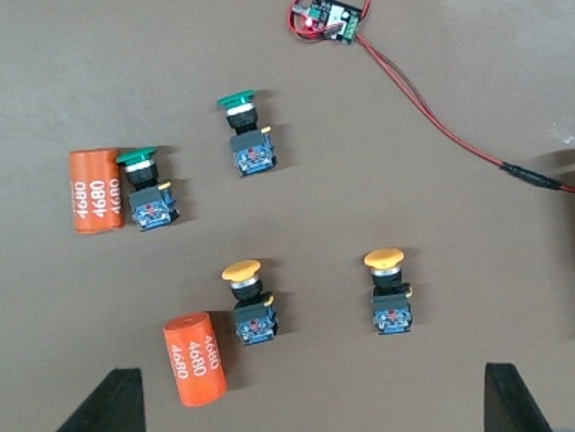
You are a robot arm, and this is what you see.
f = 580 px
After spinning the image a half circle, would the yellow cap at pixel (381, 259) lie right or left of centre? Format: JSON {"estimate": "left"}
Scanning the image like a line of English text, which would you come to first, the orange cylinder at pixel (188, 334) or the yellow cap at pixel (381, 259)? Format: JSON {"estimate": "the orange cylinder"}
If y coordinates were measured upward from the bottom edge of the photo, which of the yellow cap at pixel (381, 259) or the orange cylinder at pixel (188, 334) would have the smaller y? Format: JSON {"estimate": "the orange cylinder"}
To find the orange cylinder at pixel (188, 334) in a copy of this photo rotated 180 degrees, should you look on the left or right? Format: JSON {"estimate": "right"}
